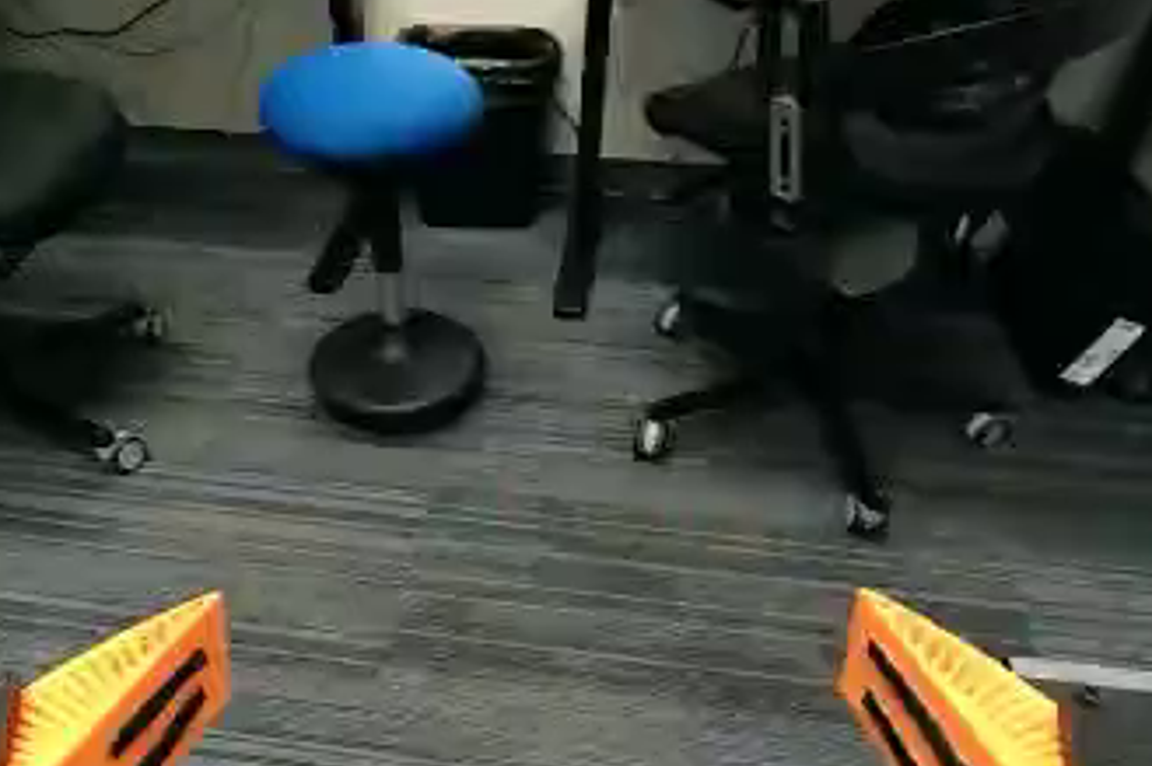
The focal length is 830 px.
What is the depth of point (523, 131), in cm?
192.1
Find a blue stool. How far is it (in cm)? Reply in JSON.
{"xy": [362, 110], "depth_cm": 112.2}
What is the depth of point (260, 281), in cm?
187.4
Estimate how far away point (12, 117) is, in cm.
118.4
